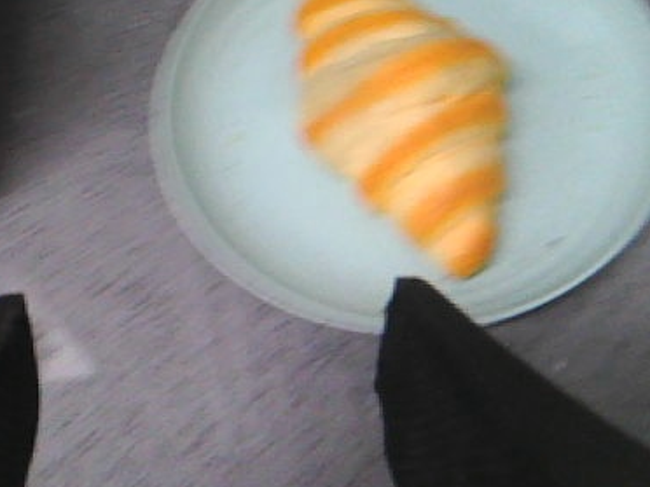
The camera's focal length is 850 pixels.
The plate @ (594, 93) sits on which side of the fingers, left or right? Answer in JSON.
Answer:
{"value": "right"}
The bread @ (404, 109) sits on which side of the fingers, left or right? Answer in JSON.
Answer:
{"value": "right"}
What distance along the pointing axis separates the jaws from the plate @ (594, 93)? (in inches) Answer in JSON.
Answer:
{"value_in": 9.2}
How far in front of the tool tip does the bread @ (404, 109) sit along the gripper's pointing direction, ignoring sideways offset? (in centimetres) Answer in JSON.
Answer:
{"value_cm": 20.5}
